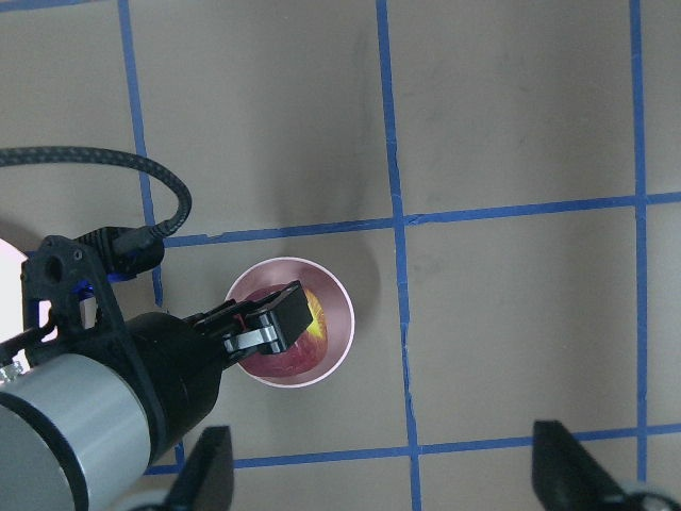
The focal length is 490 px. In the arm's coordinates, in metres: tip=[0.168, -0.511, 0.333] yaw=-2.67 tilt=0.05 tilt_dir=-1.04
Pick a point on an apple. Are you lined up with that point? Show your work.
Apple: at (305, 353)
Going straight down, the gripper lands at: (358, 295)
Error right in the image ≈ -0.048 m
Error up in the image ≈ -0.042 m
Image right, in the arm's axes = (cos(yaw), sin(yaw)) = (cos(-2.67), sin(-2.67)) = (-0.891, -0.454)
Image up, in the arm's axes = (-sin(yaw), cos(yaw)) = (0.454, -0.891)
Move = error right × image right + error up × image up = -0.048 × (-0.891, -0.454) + (-0.042) × (0.454, -0.891) = (0.024, 0.059) m
Target = tip + move = (0.168, -0.511) + (0.024, 0.059) = (0.192, -0.452) m
Distance to move = √(0.024² + 0.059²) = 0.064 m
Lined up (within 0.02 m)? 0.064 ≥ 0.02, so no
